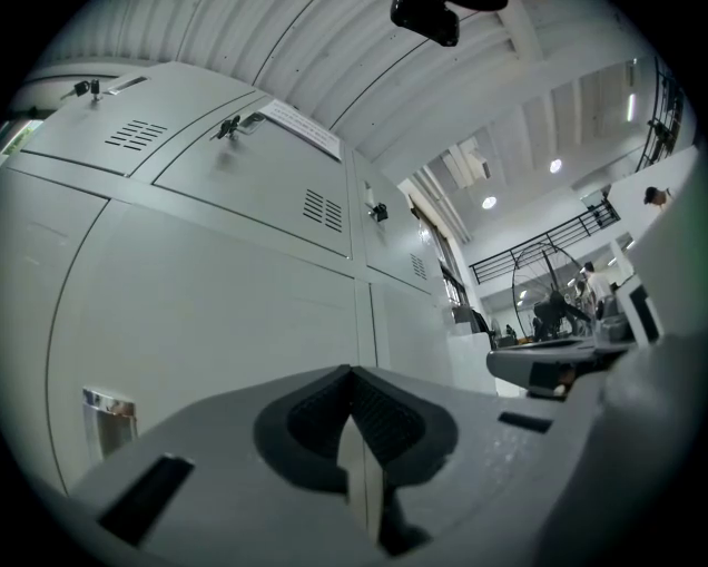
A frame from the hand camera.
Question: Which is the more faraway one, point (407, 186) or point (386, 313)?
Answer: point (407, 186)

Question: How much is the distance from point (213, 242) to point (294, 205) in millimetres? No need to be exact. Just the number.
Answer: 116

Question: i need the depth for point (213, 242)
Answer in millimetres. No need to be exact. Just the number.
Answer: 122

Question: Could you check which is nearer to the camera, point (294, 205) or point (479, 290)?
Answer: point (294, 205)

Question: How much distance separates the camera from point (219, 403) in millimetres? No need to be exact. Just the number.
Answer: 49

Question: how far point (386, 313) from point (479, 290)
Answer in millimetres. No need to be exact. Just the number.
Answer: 5850

